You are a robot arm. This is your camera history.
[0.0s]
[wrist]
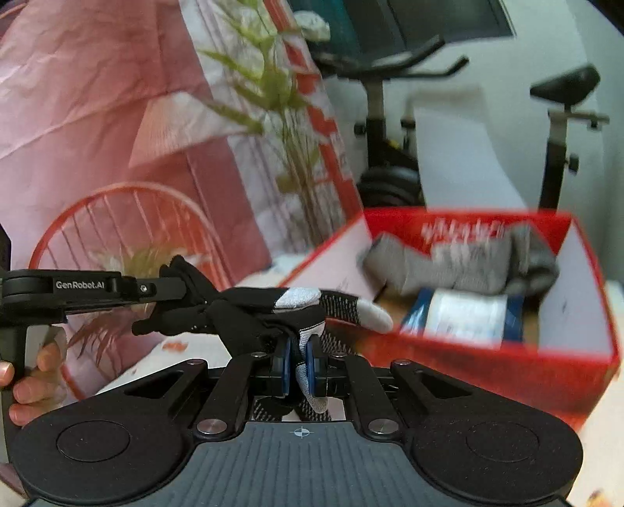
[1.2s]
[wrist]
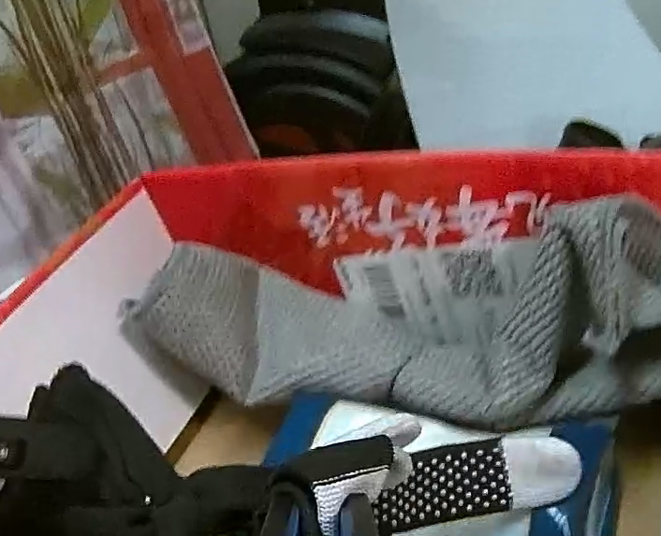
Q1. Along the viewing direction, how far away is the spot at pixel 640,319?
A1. Roughly 226 millimeters.

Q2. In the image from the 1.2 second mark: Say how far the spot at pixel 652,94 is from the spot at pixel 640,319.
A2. Just about 617 millimeters.

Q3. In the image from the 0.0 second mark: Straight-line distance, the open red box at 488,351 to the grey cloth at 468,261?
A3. Around 234 millimeters, point to point.

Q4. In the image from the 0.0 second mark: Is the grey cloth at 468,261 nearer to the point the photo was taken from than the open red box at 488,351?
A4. no

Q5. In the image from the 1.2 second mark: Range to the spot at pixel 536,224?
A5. 271 millimeters from the camera.

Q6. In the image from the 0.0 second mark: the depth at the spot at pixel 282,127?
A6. The camera is 675 millimeters from the spot at pixel 282,127.

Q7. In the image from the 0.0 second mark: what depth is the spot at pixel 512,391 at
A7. Maybe 141 millimeters.

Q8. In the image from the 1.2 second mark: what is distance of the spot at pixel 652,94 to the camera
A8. 736 millimeters or so.

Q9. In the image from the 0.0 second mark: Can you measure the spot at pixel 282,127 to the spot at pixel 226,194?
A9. 246 millimeters or so.

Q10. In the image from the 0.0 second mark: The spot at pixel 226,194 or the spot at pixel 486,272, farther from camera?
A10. the spot at pixel 226,194

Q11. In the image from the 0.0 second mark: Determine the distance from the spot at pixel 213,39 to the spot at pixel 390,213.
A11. Looks like 572 millimeters.

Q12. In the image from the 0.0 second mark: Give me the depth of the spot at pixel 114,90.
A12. Looks like 377 millimeters.

